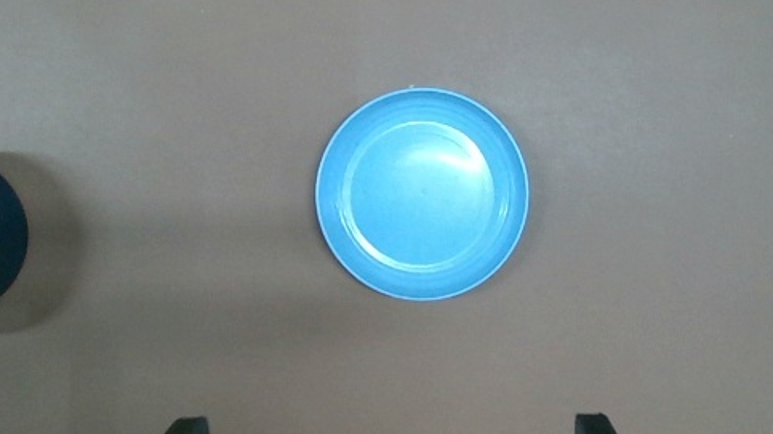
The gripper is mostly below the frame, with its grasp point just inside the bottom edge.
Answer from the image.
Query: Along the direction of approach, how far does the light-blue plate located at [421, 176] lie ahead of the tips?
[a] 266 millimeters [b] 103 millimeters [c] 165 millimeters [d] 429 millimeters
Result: [d]
